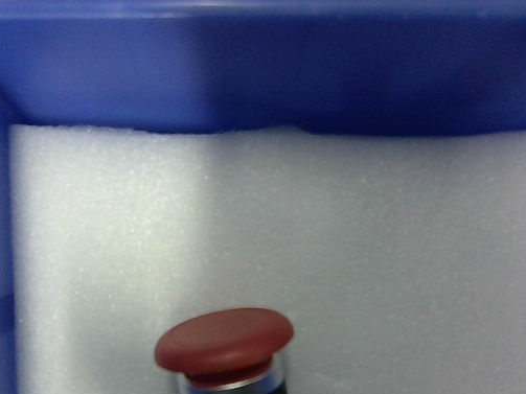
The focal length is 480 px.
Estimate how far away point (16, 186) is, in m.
0.177
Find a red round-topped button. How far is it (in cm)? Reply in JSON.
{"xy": [228, 345], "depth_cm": 14.6}
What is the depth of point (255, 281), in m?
0.179
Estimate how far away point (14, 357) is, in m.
0.182
